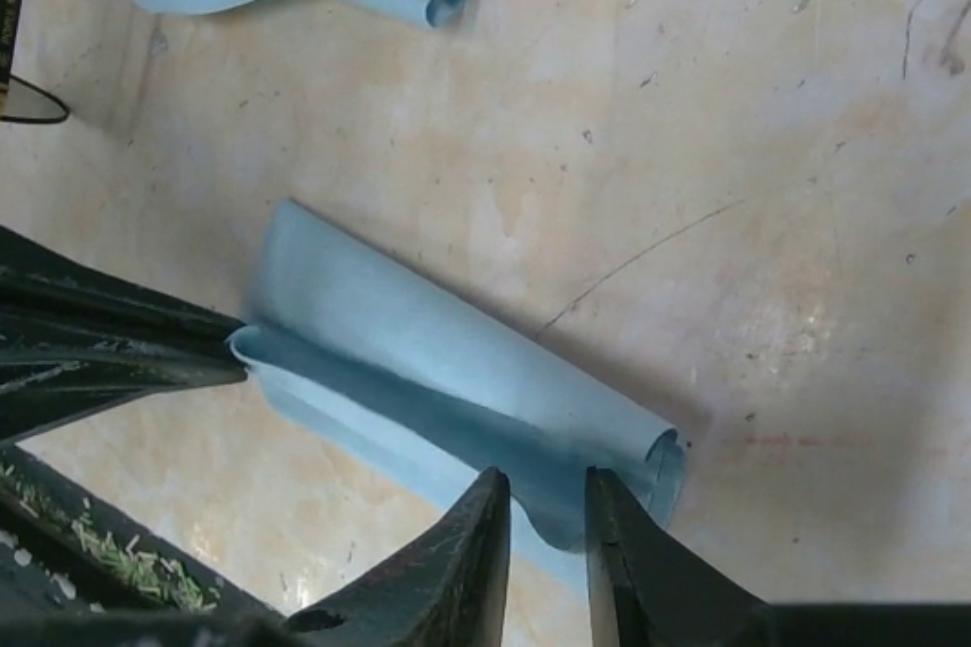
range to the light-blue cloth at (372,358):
7.2 inches
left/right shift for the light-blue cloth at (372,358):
Left by 1.8 inches
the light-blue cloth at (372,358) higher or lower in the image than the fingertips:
Higher
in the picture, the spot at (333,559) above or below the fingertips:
Below
